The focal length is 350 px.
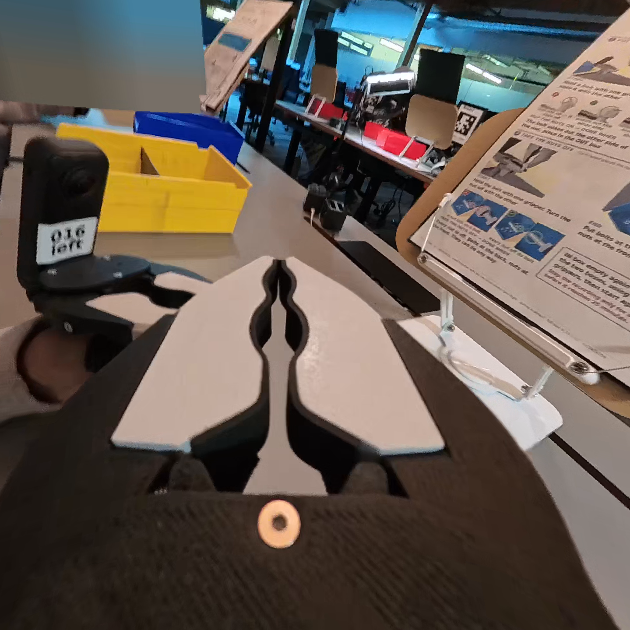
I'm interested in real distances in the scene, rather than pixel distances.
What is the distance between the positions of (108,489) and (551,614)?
0.06 m

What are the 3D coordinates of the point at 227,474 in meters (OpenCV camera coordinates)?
(-0.073, 0.128, 0.296)

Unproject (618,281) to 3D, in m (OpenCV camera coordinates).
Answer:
(0.283, -0.035, 0.360)

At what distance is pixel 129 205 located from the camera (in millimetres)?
499

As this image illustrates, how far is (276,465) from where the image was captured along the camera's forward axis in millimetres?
328

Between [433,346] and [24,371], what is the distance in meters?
0.51

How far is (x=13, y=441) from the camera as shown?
262 millimetres

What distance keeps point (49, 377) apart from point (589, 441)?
2.050 feet

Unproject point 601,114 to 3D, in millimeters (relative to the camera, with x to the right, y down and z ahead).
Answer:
(312, -223, 400)

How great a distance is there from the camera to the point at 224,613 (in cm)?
4.5

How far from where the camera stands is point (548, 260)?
15.47 inches

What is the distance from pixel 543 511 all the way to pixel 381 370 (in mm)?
35

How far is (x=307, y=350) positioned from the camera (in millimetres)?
88

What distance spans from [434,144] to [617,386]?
2.01 metres

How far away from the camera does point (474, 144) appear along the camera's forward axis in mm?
468

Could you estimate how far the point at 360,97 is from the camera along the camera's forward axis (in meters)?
2.20

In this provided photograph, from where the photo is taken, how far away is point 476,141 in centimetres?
46.8

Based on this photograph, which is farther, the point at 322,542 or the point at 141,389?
the point at 141,389

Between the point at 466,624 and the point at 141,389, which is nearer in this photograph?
the point at 466,624

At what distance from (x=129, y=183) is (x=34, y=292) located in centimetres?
34.1
